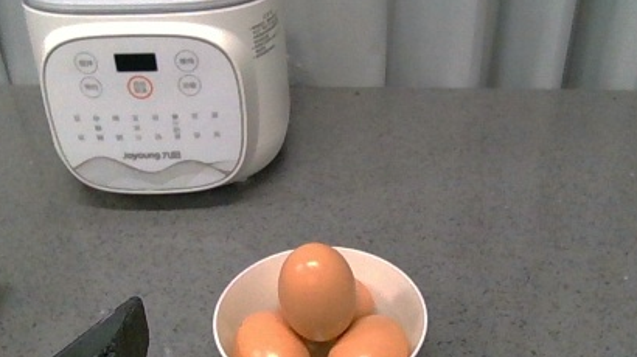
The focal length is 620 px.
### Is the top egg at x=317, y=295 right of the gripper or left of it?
Left

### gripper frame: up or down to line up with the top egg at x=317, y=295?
Down

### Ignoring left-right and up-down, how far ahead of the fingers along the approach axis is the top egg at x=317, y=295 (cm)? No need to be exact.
17 cm

